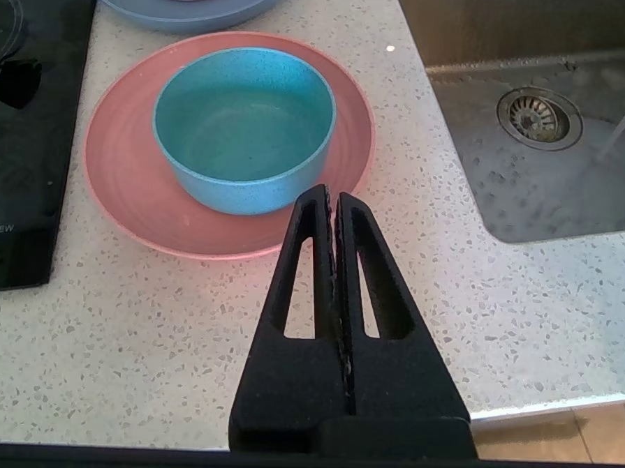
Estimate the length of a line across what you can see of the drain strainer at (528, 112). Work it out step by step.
Physical span ≈ 11.1 cm
Endpoints: (501, 99), (578, 137)
Span in pixels = √((578 − 501)² + (137 − 99)²) = 86 px
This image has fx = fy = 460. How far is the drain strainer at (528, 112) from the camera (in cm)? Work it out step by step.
Depth = focal length × physical span / span in pixels = 460 × 11.1 / 86 = 59.4 cm
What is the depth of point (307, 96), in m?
0.285
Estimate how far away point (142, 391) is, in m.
0.257
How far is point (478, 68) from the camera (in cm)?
65.2
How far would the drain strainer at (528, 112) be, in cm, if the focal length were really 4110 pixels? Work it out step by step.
Depth = focal length × physical span / span in pixels = 4110 × 11.1 / 86 = 530.5 cm
